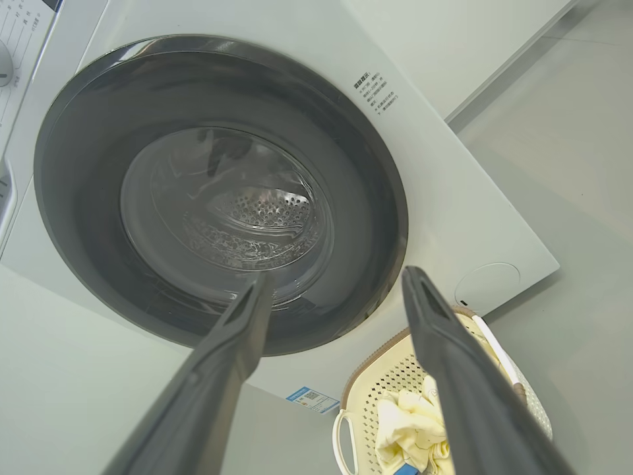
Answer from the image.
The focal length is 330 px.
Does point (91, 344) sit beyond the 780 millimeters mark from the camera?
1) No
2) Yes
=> 2
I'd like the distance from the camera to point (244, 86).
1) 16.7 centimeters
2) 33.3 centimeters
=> 2
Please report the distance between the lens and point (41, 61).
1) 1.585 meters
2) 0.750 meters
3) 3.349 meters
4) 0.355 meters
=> 4
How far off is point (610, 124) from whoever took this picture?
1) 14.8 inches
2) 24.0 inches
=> 2
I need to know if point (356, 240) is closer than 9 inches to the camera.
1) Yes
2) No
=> 2
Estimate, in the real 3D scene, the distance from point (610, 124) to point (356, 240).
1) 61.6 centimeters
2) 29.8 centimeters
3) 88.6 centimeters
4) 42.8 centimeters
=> 1
